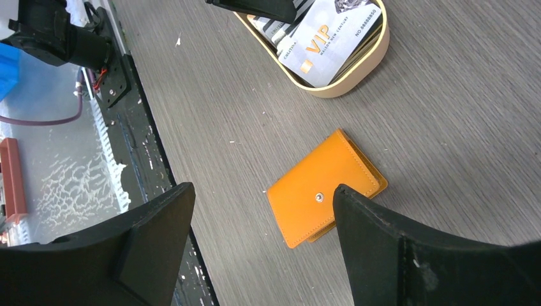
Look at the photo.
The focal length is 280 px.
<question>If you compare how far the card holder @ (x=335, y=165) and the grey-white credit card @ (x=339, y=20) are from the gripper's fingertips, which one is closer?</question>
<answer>The card holder.</answer>
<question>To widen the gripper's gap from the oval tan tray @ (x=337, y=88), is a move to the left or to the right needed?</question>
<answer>Left.</answer>
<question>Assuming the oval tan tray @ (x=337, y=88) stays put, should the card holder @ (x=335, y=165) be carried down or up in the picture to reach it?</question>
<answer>Up.</answer>
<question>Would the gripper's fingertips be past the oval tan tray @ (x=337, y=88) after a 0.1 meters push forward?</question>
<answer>No.</answer>
